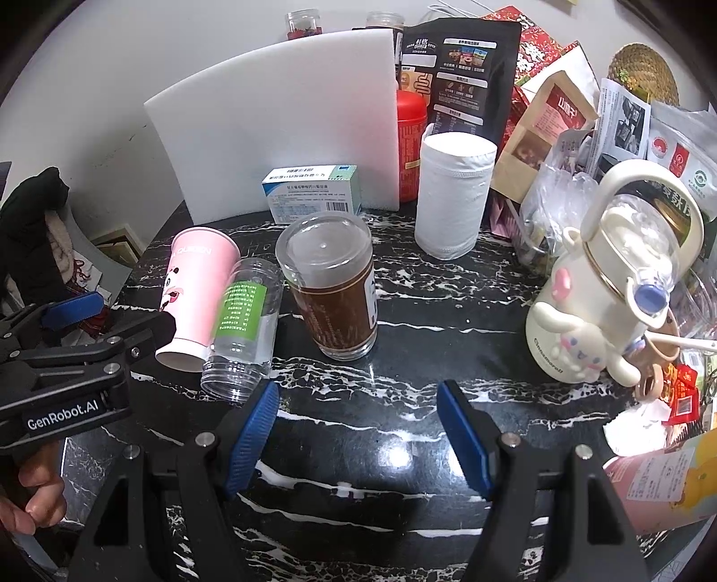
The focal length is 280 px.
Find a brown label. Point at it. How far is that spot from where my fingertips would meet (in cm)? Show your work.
Where the fingertips would meet: pixel (358, 384), depth ≈ 12.9 cm
Brown label: pixel (339, 314), depth ≈ 18.2 cm
Forward = object depth − fingertip depth = 18.2 − 12.9 = 5.3 cm
Right of the fingertips ≈ -1.2 cm
Down from the fingertips ≈ -3.3 cm
Straight-line distance = √(forward² + right² + down²) = √(5.3² + (-1.2)² + (-3.3)²) = 6.4 cm
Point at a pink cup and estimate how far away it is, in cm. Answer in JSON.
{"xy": [202, 259], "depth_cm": 24.5}
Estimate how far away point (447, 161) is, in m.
0.209
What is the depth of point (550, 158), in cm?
19.2
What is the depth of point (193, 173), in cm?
33.9
